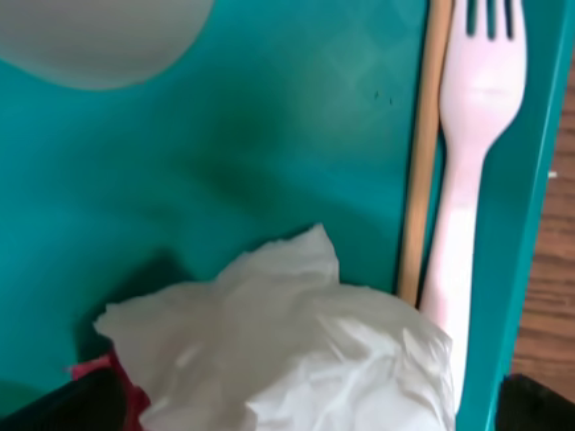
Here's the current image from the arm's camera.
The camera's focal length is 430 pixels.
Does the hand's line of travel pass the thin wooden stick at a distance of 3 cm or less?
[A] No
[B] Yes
[A] No

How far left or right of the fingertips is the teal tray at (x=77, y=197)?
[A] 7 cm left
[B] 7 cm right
[A] 7 cm left

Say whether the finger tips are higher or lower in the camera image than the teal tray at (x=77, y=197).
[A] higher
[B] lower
[B] lower

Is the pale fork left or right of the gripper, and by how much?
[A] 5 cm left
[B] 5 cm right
[B] 5 cm right

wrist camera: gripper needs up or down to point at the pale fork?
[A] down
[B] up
[B] up

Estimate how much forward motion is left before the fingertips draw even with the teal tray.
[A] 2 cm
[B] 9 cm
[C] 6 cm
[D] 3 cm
[C] 6 cm

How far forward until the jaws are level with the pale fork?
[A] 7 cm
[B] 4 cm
[A] 7 cm

